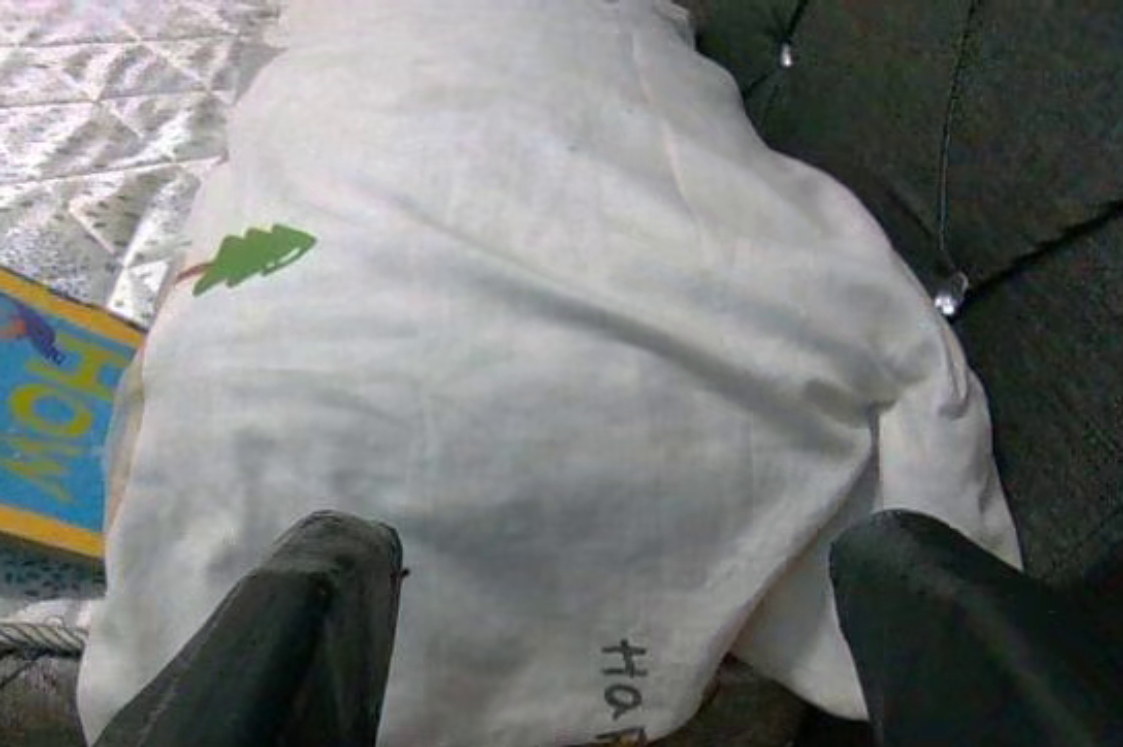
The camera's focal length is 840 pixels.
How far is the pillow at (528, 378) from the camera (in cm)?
29.6
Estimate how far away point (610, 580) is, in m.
0.299
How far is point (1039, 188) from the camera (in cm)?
30.3
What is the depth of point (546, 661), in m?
0.312
